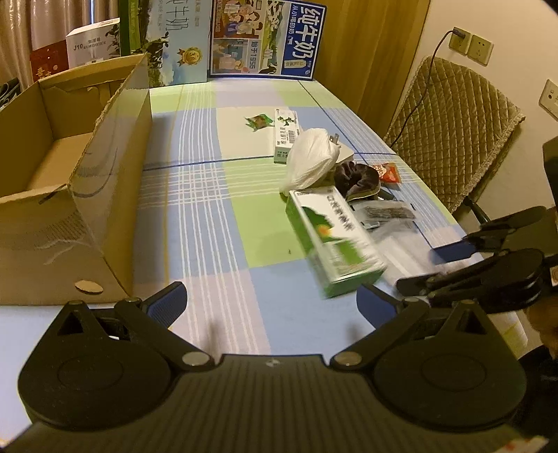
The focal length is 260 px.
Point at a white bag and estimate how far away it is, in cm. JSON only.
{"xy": [313, 154], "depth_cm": 28.1}
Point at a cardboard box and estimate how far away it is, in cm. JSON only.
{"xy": [74, 134], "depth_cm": 32.9}
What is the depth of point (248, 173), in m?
0.345
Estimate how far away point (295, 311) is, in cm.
22.0
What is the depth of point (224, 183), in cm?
32.5
